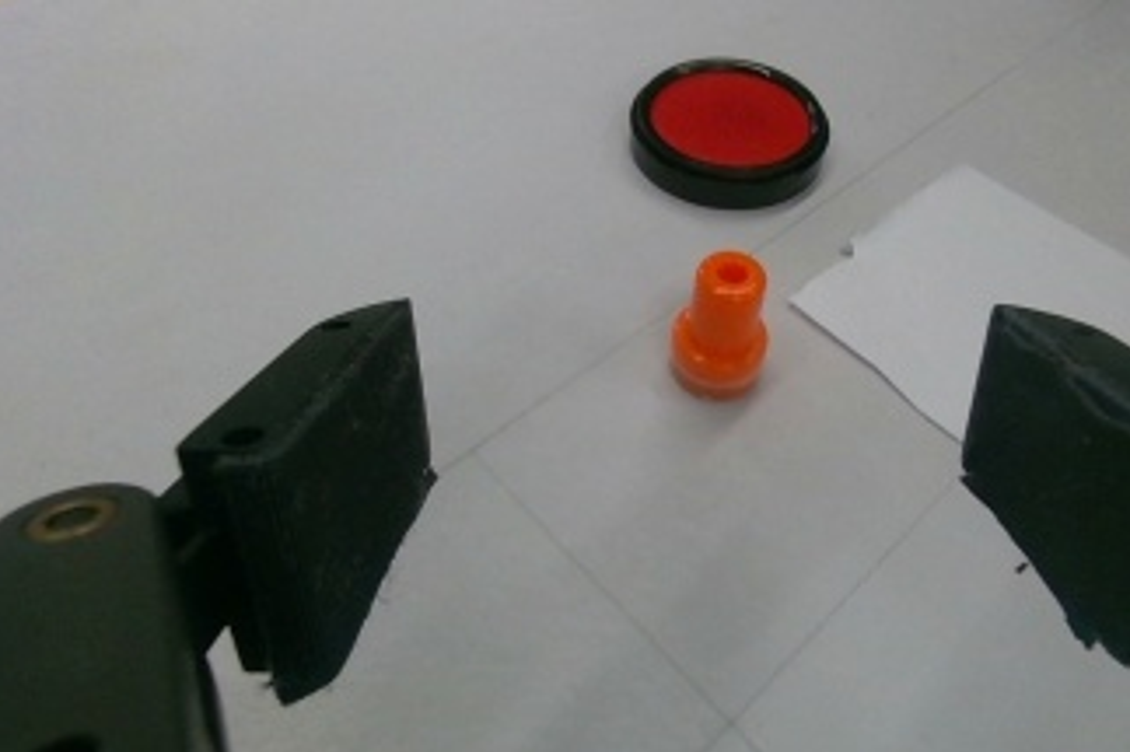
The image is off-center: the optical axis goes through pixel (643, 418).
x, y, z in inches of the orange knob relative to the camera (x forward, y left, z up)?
(7.6, -0.8, 0.8)

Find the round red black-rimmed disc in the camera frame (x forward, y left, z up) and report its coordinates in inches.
(10.2, -1.1, 4.1)

